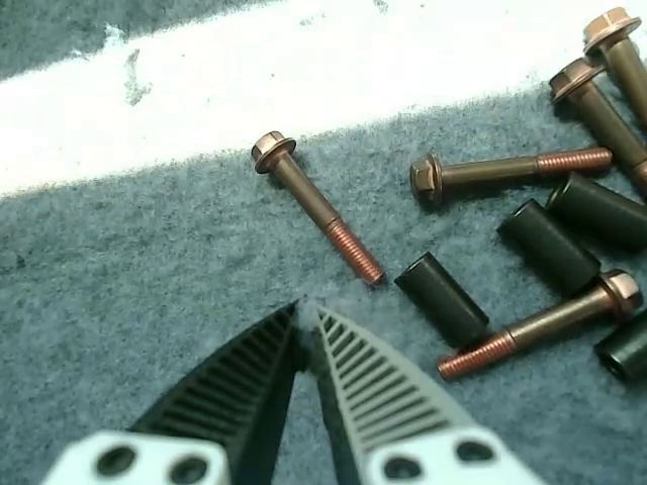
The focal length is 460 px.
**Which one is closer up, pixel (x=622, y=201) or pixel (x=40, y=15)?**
pixel (x=622, y=201)

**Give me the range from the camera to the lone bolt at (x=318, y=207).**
18.5 centimeters

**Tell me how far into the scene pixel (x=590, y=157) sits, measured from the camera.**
17.4 centimeters

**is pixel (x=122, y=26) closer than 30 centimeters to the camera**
yep

